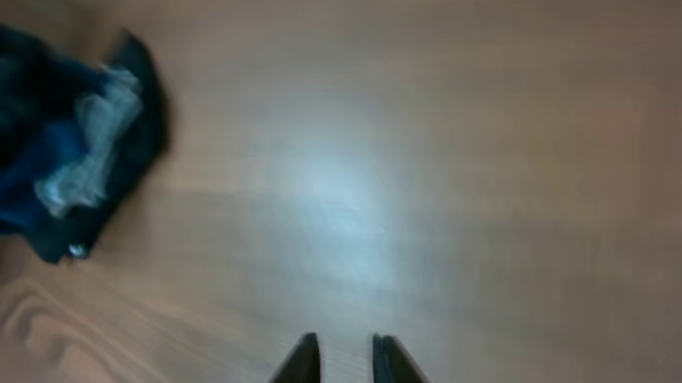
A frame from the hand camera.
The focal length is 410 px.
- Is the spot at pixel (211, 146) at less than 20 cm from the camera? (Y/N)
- N
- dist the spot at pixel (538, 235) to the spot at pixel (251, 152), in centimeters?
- 31.2 cm
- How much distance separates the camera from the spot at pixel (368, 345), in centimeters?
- 32.2 cm
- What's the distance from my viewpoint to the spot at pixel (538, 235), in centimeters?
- 27.5 cm
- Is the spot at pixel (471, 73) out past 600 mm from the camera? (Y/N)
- N
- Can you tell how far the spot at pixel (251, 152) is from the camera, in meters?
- 0.465 m
